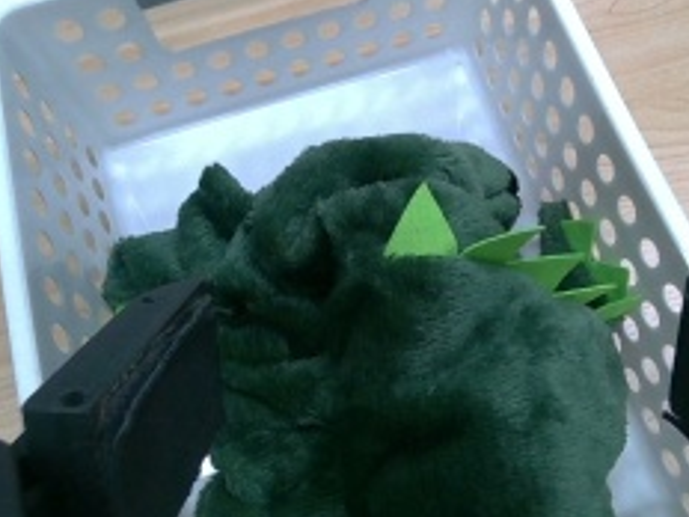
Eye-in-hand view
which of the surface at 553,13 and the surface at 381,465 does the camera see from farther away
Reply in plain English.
In terms of distance to the camera, between the surface at 553,13 and the surface at 381,465 the larger belongs to the surface at 553,13.
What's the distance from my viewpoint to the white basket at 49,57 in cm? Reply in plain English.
Relative to the camera, the white basket at 49,57 sits at a depth of 21.7 centimeters.
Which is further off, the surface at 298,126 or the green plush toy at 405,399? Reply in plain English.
Of the two, the surface at 298,126 and the green plush toy at 405,399, the farther is the surface at 298,126.
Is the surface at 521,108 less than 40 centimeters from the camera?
Yes
